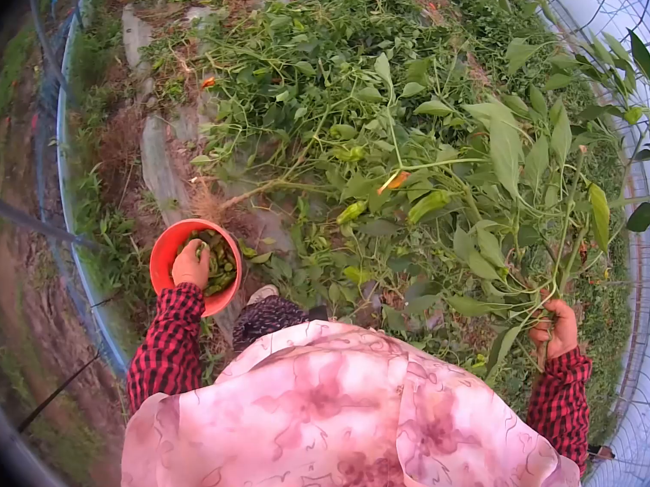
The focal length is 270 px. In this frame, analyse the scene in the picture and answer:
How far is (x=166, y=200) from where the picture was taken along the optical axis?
99.0 centimetres

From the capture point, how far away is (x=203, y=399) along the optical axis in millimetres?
178

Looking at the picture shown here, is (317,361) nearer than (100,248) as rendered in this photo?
Yes

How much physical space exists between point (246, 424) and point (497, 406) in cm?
22.0

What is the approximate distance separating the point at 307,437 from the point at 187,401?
0.358 feet

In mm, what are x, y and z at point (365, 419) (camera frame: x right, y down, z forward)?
(28, 129, 161)

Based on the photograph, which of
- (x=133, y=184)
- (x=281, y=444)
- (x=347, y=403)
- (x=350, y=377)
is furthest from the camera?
(x=133, y=184)

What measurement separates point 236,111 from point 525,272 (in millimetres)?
1120

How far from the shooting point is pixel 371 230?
0.663 m

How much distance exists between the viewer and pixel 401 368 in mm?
207

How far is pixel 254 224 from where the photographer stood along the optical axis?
1.136 m

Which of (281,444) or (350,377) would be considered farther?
(350,377)

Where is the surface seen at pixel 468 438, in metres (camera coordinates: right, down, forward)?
(0.112, 0.157, 0.145)

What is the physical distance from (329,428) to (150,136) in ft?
4.278

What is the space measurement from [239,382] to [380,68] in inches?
18.89

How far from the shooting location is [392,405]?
6.70 inches

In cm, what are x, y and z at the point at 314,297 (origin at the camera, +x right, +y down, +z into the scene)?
(-4.6, 23.6, 114.9)

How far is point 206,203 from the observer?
0.900m

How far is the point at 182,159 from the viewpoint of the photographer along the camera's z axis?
1076 millimetres

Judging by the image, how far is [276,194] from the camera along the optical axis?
1.143 meters

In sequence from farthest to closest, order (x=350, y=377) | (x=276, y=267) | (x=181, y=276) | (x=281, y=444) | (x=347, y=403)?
(x=276, y=267)
(x=181, y=276)
(x=350, y=377)
(x=347, y=403)
(x=281, y=444)

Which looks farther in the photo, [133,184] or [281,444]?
[133,184]

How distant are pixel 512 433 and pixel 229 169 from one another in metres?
1.115
